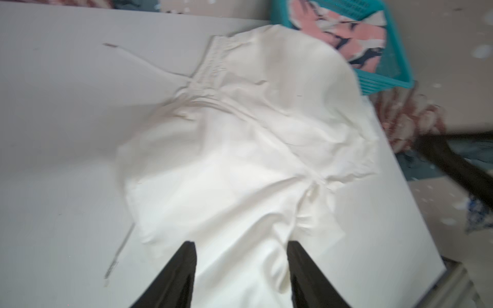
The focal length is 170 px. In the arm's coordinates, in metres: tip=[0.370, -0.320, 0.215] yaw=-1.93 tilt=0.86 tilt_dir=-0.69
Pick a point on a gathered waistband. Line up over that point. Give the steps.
Gathered waistband: pixel (213, 61)
Where the gripper would land: (199, 226)
Error right in the picture ≈ 0.004 m
Error up in the picture ≈ 0.302 m
Picture right, in the arm's axes = (cos(yaw), sin(yaw)) = (cos(-1.93), sin(-1.93)) = (-0.352, -0.936)
Picture up, in the arm's axes = (-sin(yaw), cos(yaw)) = (0.936, -0.352)
Move = error right * picture right + error up * picture up = 0.004 * (-0.352, -0.936) + 0.302 * (0.936, -0.352) = (0.281, -0.110) m
New position = tip + move = (0.370, -0.320) + (0.281, -0.110) = (0.651, -0.430) m
Length of the move = sqrt(0.281^2 + (-0.110)^2) = 0.302 m
Lined up already (within 0.02 m)? 0.302 >= 0.02, so no
